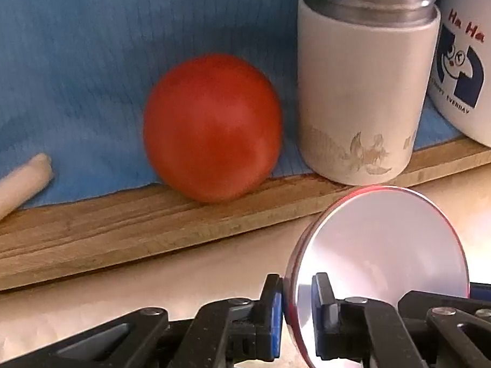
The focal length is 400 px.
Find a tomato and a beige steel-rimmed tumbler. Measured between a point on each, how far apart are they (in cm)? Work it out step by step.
Tomato: pixel (213, 129), depth ≈ 17.2 cm
Beige steel-rimmed tumbler: pixel (364, 75), depth ≈ 16.4 cm
Gap across the image ≈ 6.9 cm
Depth gap = 17.2 - 16.4 = 0.8 cm
Straight-line distance = sqrt(gap across the image^2 + depth gap^2) = sqrt(6.9^2 + 0.8^2) = 6.9 cm
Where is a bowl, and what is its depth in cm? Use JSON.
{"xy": [380, 263], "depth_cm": 16.5}
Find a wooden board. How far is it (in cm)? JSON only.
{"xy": [89, 226], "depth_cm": 19.1}
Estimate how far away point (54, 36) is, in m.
0.167
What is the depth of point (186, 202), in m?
0.202
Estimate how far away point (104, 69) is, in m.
0.185
